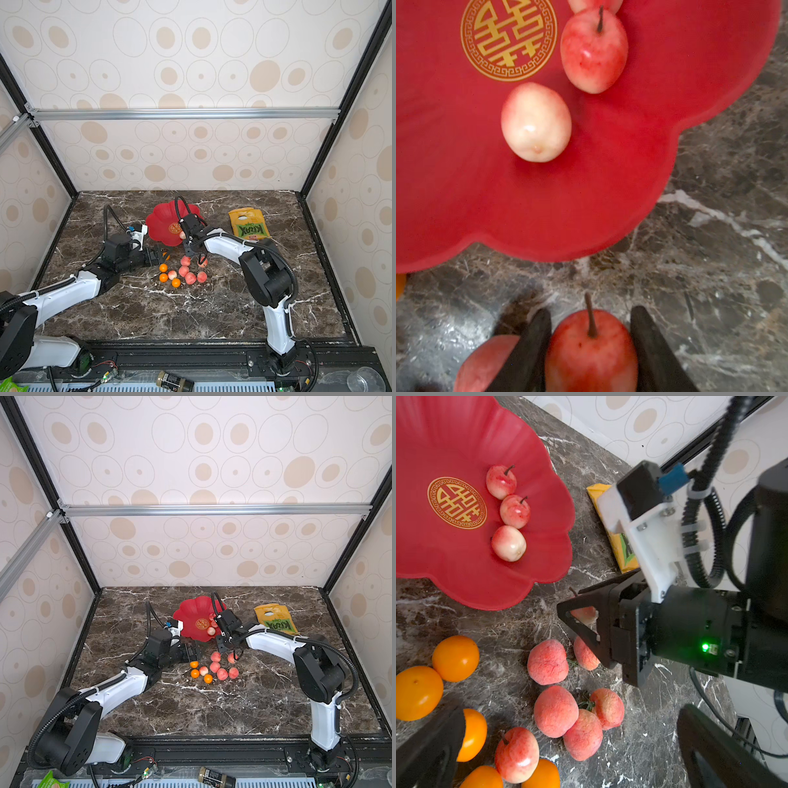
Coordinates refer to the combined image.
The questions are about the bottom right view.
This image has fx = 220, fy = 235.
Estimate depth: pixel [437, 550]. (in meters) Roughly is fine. roughly 0.19 m
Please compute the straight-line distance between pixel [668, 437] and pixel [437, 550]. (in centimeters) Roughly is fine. roughly 68 cm
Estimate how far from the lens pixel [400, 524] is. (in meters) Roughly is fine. roughly 0.18 m
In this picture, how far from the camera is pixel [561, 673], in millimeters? roughly 211 mm
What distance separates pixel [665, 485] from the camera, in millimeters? roughly 157 mm
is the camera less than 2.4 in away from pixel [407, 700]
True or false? false
